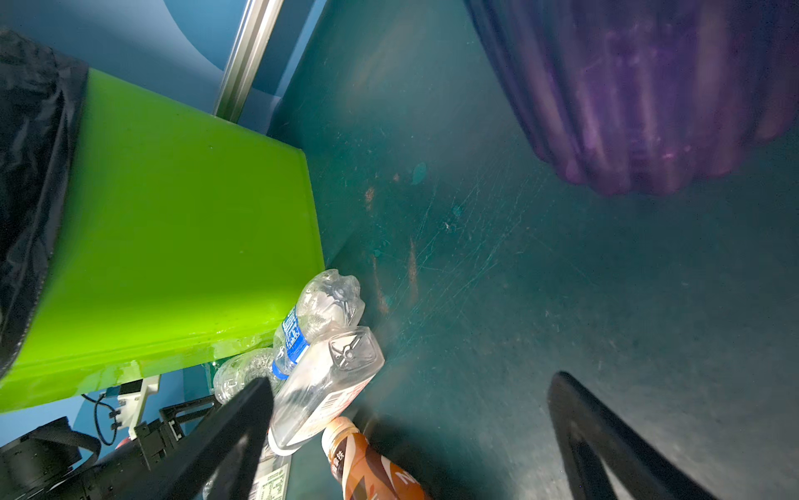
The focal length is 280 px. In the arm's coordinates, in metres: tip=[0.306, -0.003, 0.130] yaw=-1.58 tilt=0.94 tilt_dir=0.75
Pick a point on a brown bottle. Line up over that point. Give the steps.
Brown bottle: pixel (367, 468)
Spot straight below the gripper: (525, 335)
Error right in the image: about -0.118 m
Error up in the image: about -0.104 m
Image right, in the arm's axes = (cos(yaw), sin(yaw)) = (cos(-1.58), sin(-1.58)) = (-0.009, -1.000)
Image up, in the arm's axes = (-sin(yaw), cos(yaw)) = (1.000, -0.009)
Move = error right * image right + error up * image up = -0.118 * (-0.009, -1.000) + (-0.104) * (1.000, -0.009) = (-0.103, 0.119) m
Target = tip + move = (0.306, -0.003) + (-0.103, 0.119) = (0.203, 0.116) m
Distance to move = sqrt((-0.103)^2 + 0.119^2) = 0.157 m
Lined up to begin with (within 0.02 m)? 0.157 >= 0.02, so no
